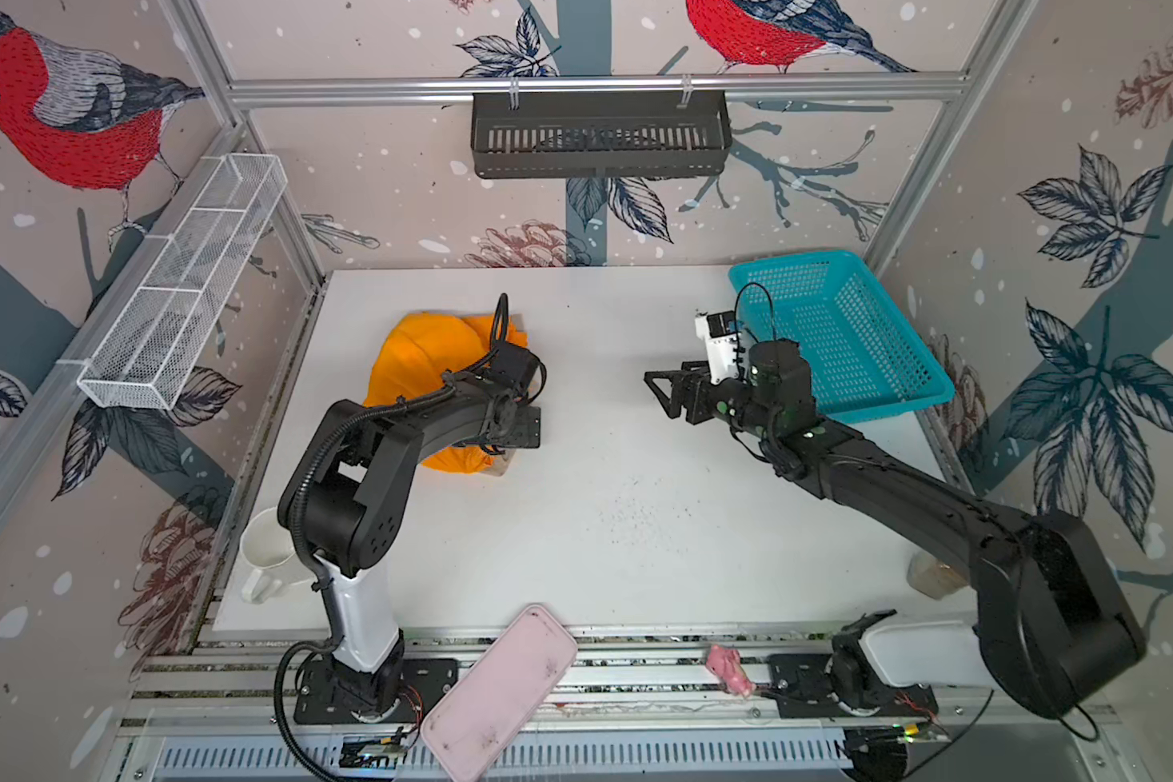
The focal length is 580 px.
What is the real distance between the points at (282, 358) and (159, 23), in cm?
59.5
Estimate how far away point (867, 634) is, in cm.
63.9
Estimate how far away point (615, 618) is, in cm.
80.5
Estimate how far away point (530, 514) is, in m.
0.893
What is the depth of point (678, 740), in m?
0.714
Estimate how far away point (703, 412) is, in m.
0.764
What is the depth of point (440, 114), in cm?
100.5
